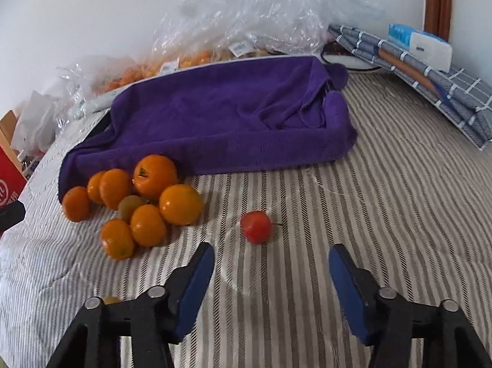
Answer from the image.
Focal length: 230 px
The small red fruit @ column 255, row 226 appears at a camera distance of 6.0in.
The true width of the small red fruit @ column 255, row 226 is 1.0in.
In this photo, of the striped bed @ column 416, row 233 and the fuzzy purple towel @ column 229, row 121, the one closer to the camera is the striped bed.
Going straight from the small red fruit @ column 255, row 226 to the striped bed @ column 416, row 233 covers 4.8in.
